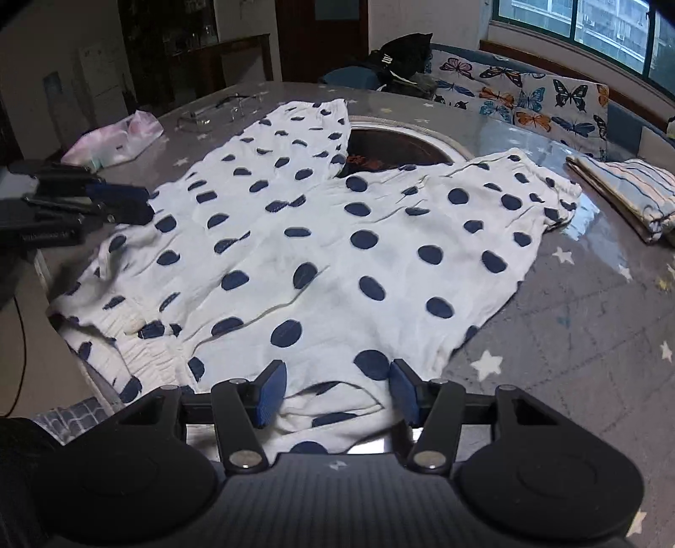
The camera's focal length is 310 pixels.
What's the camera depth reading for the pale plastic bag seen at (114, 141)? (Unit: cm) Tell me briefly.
Depth: 40.1 cm.
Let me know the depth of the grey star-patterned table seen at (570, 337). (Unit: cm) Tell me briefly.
The camera is 18.4 cm from the grey star-patterned table seen at (570, 337).
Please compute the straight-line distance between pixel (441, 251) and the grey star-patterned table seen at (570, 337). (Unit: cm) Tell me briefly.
Just about 12.4 cm.
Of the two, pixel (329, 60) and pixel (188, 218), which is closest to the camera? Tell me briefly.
Closer: pixel (188, 218)
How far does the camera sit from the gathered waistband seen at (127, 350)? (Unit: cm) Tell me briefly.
The gathered waistband seen at (127, 350) sits about 17.8 cm away.
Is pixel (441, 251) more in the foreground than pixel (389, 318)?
No.
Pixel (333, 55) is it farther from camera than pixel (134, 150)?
Yes.
